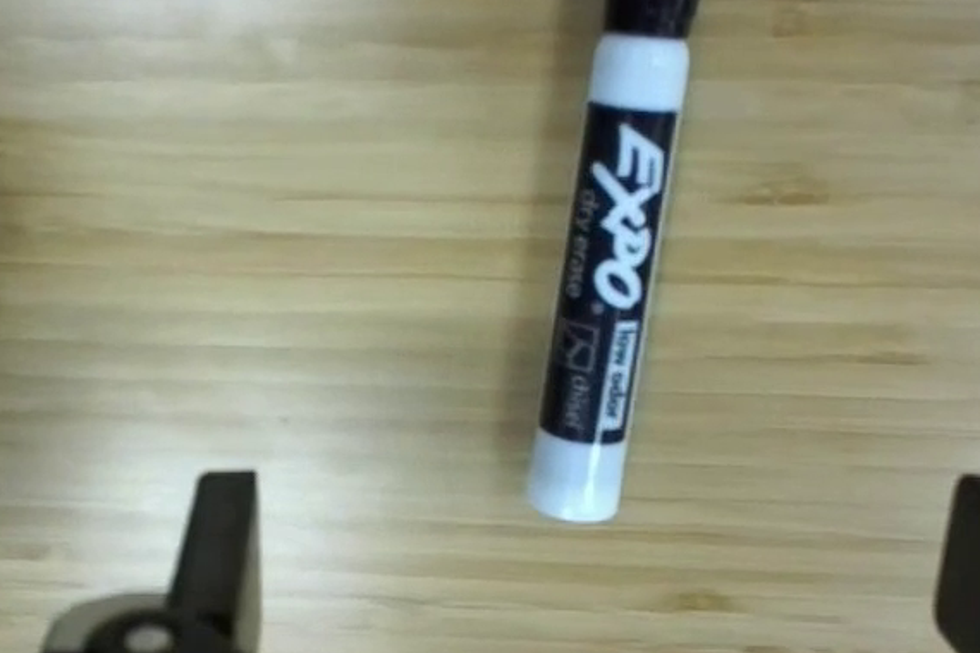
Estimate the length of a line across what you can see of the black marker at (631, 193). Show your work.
Real size ≈ 1.7 cm
Edge pixels: (575, 185), (667, 199)
Size in the image = √((667 − 575)² + (199 − 185)²) = 93 px
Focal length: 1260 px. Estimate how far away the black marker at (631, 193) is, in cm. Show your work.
Distance = focal length × real size ÷ size in the image = 1260 × 1.7 ÷ 93 = 23.0 cm
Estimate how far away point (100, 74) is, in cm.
24.9
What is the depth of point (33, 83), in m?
0.251
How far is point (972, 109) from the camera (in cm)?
23.9
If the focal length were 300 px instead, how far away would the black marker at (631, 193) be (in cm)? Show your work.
Distance = focal length × real size ÷ size in the image = 300 × 1.7 ÷ 93 = 5.5 cm
